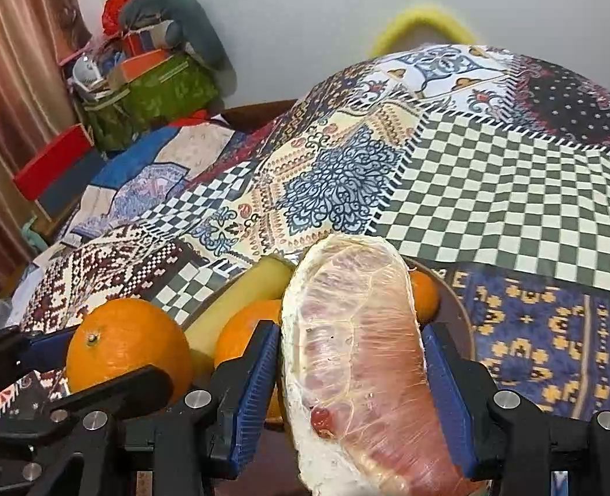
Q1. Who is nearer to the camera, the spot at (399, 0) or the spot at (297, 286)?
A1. The spot at (297, 286).

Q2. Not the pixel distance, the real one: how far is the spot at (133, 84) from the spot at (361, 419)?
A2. 150.7 centimetres.

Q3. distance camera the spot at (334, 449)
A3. 8.9 centimetres.

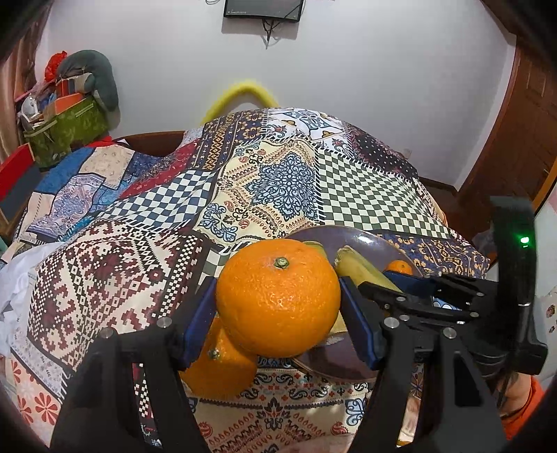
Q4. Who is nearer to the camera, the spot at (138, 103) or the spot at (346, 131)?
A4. The spot at (346, 131).

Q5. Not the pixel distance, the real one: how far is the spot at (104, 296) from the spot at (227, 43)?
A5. 126.4 centimetres.

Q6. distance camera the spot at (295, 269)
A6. 9.4 centimetres.

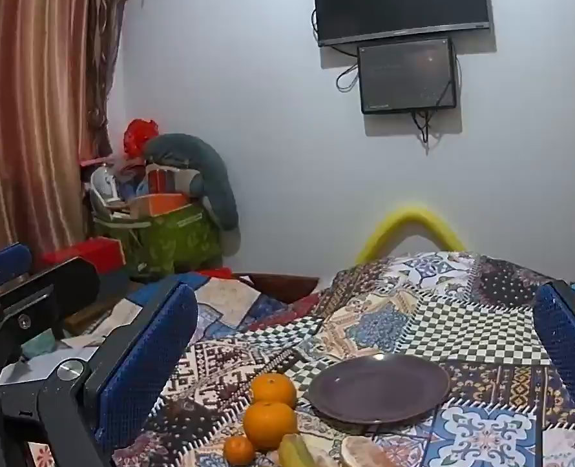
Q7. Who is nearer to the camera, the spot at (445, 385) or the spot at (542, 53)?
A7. The spot at (445, 385).

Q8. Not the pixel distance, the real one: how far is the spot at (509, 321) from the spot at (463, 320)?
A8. 8.7 centimetres.

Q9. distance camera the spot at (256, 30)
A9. 172.9 centimetres.

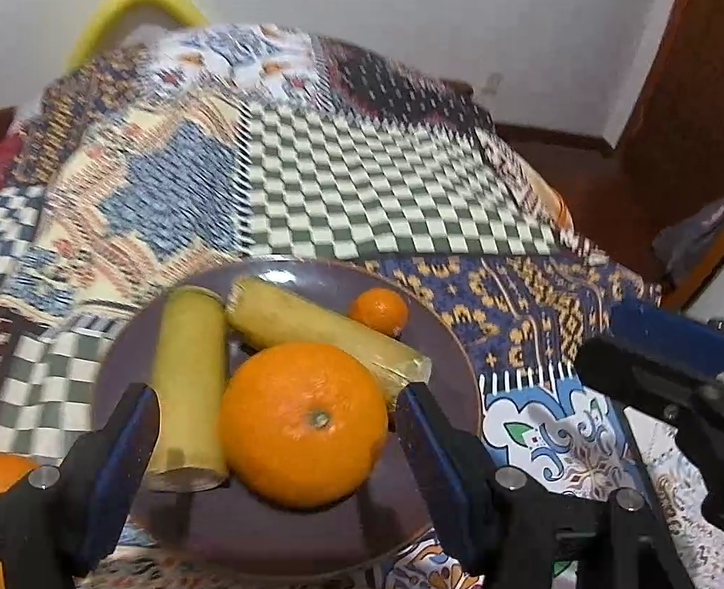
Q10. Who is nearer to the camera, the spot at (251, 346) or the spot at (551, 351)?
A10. The spot at (251, 346).

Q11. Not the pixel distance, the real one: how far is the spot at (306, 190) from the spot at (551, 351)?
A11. 22.0 centimetres.

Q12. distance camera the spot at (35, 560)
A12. 4.4 centimetres.

